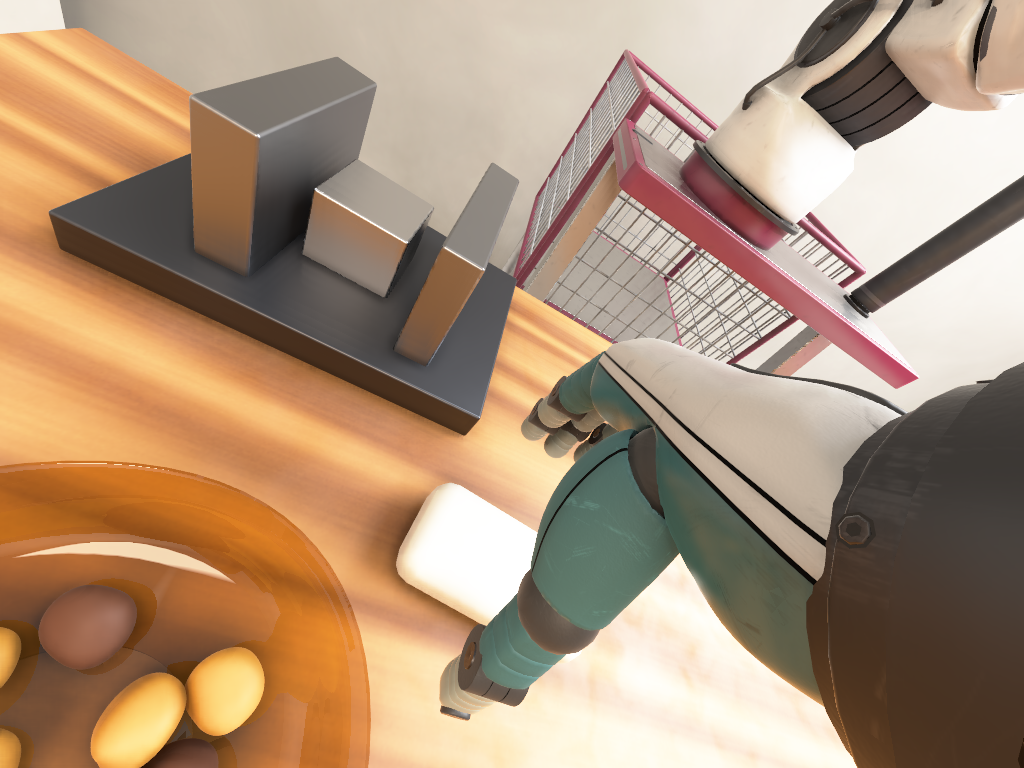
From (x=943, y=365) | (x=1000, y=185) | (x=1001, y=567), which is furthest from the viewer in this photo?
(x=943, y=365)

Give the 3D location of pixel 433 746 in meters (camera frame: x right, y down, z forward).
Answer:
(-0.034, 0.157, 0.174)

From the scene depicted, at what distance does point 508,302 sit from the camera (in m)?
0.356

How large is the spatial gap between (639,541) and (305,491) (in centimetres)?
18.3

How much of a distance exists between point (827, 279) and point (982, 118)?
1.054m

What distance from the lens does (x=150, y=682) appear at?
128 millimetres

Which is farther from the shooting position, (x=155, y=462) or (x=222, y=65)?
(x=222, y=65)

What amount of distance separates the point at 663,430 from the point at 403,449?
197 millimetres

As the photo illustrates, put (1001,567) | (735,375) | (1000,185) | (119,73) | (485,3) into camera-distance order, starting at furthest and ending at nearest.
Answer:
(1000,185) > (485,3) > (119,73) > (735,375) > (1001,567)

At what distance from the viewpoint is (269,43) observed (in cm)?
122.1

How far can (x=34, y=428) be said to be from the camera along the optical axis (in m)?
0.168

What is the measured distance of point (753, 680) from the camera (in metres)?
0.283

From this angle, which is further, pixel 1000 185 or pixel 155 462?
pixel 1000 185

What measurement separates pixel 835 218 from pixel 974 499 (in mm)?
1751

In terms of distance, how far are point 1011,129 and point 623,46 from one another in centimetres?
110.2

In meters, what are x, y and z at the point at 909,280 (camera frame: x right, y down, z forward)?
(0.572, -0.149, 0.576)

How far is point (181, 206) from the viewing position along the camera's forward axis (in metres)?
0.239

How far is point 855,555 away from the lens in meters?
0.043

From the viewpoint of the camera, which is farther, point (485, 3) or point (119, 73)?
point (485, 3)

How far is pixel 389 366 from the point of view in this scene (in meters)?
0.249

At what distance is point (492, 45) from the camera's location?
1.148 metres

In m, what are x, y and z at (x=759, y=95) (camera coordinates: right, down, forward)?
(0.271, -0.316, 0.439)

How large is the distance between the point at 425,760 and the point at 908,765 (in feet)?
0.652
